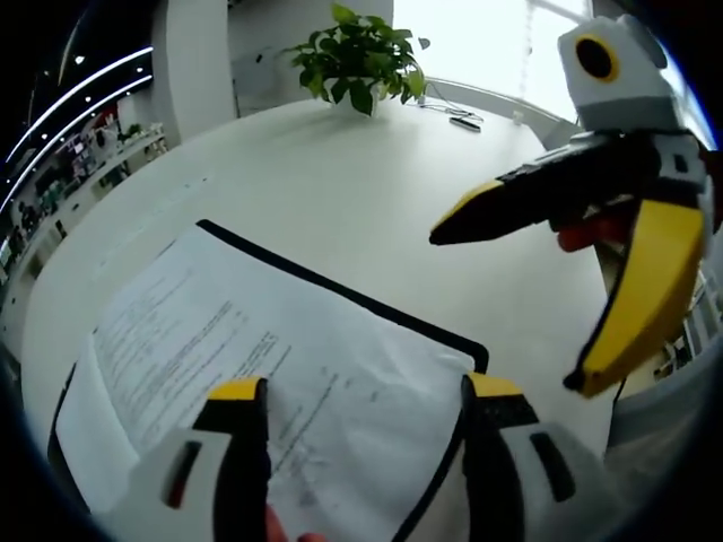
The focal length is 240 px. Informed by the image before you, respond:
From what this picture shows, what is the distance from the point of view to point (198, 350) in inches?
4.91

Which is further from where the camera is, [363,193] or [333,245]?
[363,193]

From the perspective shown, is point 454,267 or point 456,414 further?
point 454,267

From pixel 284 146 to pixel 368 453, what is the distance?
48.7cm

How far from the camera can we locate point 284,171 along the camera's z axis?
0.32m

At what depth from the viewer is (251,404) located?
0.245ft

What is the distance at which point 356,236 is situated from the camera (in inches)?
8.46

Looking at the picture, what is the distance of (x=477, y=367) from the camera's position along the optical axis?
0.13 m

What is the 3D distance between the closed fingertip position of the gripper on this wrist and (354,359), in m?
0.02

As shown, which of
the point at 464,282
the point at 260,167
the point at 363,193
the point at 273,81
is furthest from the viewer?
the point at 273,81

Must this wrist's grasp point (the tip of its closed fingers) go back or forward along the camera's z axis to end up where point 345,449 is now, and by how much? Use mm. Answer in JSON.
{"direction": "back", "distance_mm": 24}

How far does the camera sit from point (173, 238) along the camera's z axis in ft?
0.71

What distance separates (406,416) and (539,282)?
175 millimetres

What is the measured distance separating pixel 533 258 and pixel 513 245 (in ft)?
0.09

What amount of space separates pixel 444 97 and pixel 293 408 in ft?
7.55

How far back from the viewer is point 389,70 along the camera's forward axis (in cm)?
40.1

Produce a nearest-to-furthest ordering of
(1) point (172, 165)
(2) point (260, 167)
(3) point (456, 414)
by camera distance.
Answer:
(3) point (456, 414) → (2) point (260, 167) → (1) point (172, 165)

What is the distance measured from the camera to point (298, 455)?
0.09 metres

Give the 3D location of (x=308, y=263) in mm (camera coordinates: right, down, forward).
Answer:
(-45, -6, 191)

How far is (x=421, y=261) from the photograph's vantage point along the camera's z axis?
0.639 ft

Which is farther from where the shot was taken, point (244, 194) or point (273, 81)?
point (273, 81)

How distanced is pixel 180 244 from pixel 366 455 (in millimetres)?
259

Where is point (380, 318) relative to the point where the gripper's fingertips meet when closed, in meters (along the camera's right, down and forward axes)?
(0.006, -0.029, 0.029)

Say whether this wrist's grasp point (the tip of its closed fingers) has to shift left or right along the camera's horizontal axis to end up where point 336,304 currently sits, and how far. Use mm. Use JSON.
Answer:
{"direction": "left", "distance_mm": 22}

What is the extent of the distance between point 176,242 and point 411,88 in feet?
2.27

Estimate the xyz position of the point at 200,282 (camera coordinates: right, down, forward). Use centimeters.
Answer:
(-13.7, 1.0, 16.5)

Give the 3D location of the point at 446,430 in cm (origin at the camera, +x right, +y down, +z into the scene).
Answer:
(4.2, 8.1, 9.5)
